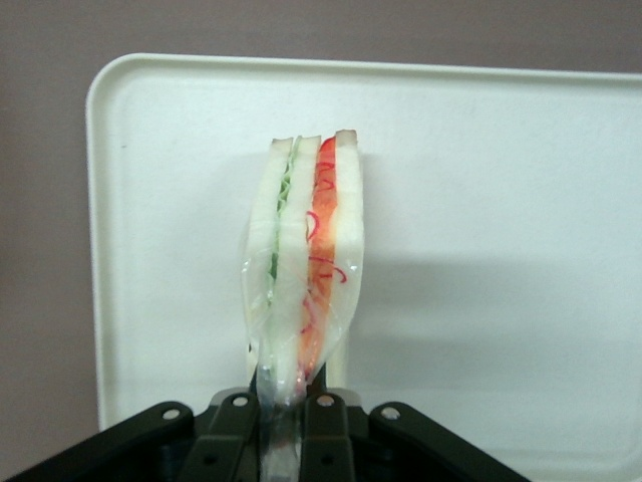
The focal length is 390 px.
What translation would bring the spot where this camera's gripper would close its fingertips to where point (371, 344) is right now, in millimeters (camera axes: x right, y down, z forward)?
(44, 13, 96)

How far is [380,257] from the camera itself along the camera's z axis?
0.251 metres

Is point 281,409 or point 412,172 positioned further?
point 412,172

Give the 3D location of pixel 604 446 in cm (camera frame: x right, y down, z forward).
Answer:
(19.4, 13.9, 26.9)

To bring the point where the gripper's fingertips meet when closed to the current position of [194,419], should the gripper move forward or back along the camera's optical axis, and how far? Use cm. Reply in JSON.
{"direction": "back", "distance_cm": 5.0}

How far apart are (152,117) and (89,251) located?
0.097 metres

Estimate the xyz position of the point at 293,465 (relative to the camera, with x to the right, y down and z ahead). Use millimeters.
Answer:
(-9, 65, 114)

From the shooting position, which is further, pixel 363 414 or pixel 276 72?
pixel 276 72

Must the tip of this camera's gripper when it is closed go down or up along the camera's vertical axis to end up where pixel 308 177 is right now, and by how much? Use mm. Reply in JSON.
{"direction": "up", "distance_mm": 81}

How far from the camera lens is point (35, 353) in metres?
0.263

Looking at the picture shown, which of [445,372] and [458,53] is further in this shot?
[445,372]

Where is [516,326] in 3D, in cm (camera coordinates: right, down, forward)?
(12.8, 5.4, 25.8)

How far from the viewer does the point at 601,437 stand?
0.879 ft

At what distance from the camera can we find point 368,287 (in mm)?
254

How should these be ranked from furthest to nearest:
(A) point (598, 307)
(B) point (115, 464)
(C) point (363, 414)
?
(A) point (598, 307) > (C) point (363, 414) > (B) point (115, 464)

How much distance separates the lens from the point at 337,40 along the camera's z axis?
0.234 meters

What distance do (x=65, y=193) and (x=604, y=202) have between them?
345mm

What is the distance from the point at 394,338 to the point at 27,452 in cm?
26.8

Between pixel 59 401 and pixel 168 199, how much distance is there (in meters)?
0.162

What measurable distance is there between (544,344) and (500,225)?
0.088m

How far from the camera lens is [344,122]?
240 millimetres

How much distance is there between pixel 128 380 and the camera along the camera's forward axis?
0.860 ft

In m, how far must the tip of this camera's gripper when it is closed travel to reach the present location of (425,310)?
0.123

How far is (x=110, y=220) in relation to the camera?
0.248 m

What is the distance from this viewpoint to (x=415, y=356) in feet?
0.856

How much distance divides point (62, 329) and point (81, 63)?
17.2 cm

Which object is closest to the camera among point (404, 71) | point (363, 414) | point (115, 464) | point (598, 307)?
point (115, 464)
